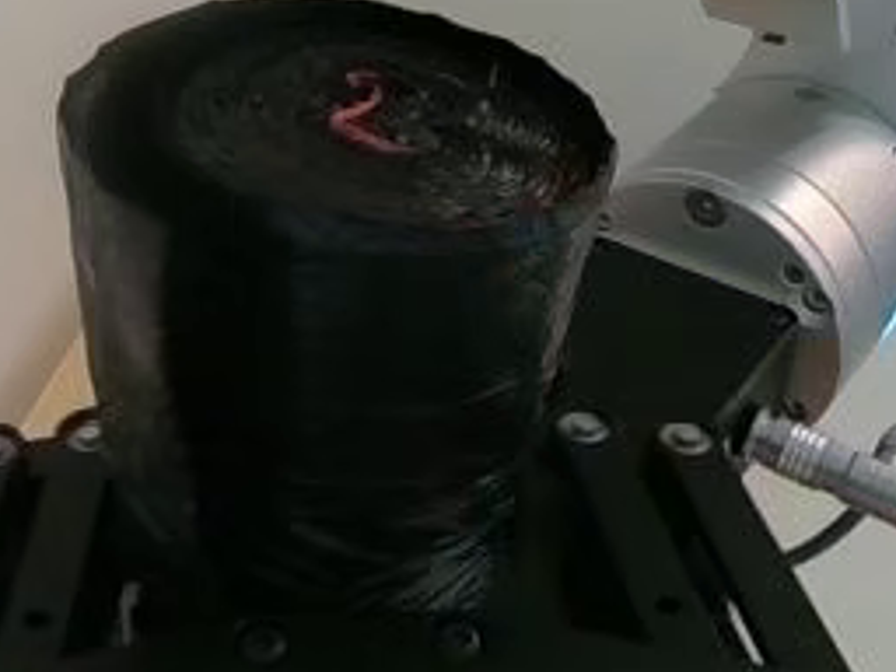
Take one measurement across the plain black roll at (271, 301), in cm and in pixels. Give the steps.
True size ≈ 4.3 cm
Edge pixels: (81, 298), (567, 308)
Apparent size = √((567 - 81)² + (308 - 298)²) = 486 px
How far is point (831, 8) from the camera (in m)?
0.239
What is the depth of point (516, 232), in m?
0.110
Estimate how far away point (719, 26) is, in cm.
86.3
